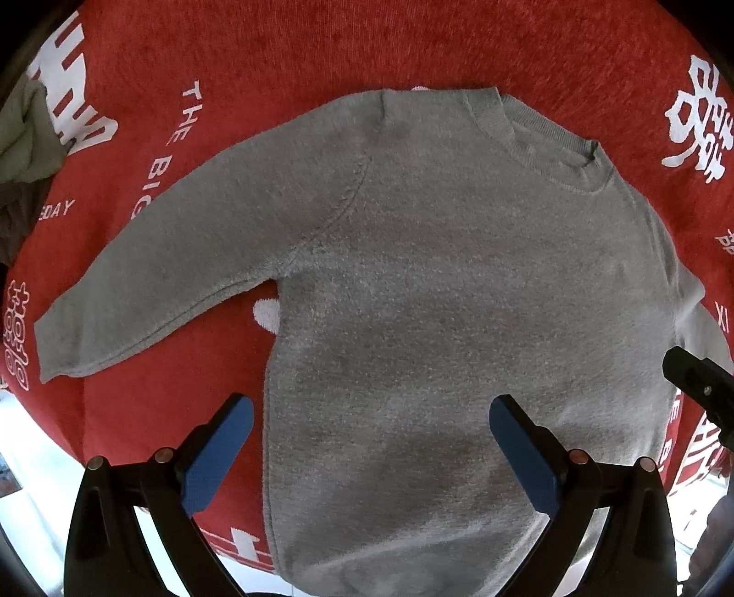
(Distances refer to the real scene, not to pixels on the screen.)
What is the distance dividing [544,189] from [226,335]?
29.3 cm

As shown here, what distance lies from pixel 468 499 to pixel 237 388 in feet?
0.624

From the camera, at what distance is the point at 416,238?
0.192 meters

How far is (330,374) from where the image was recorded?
182 millimetres

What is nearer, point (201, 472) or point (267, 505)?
point (201, 472)

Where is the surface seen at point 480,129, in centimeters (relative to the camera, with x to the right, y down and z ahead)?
(10.1, -16.6, 20.9)

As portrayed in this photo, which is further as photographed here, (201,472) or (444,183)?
(444,183)

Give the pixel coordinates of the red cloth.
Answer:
(275,55)

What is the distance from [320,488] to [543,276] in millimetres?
233

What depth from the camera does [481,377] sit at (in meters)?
0.184

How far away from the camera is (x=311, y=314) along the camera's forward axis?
183mm

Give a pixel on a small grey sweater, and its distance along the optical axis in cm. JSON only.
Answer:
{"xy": [436, 285], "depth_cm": 19.0}

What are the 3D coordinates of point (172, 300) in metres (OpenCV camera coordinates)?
(-0.152, -0.008, 0.179)

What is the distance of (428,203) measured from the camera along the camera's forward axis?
0.644 feet

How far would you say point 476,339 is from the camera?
187 millimetres

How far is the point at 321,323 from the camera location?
18.4 centimetres

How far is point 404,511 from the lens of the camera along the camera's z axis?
171mm

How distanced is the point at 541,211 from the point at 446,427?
193 mm
